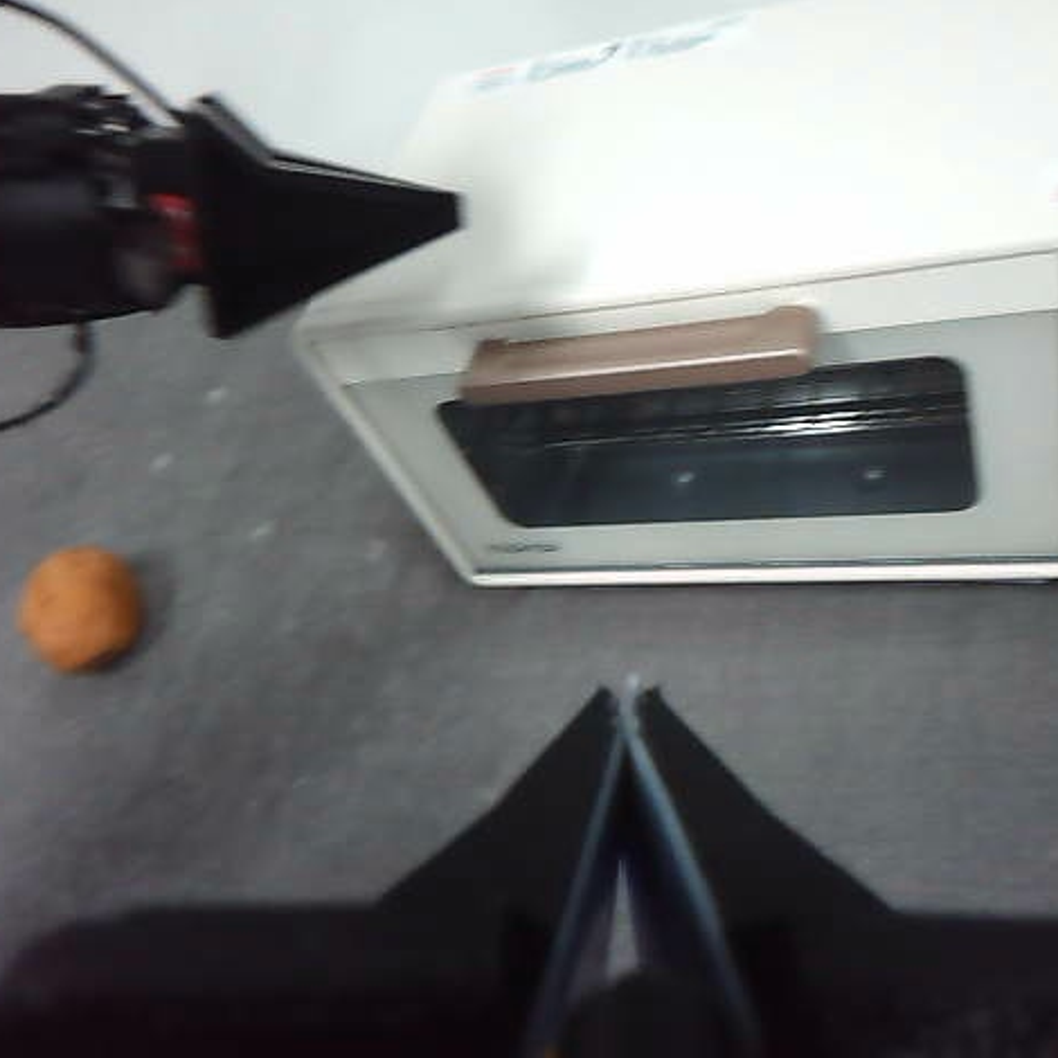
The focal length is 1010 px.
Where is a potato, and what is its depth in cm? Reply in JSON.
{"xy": [84, 606], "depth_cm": 59.0}
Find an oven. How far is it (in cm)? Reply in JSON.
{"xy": [798, 314], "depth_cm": 35.2}
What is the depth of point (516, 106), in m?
0.490
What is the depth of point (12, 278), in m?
0.289
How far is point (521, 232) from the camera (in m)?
0.417
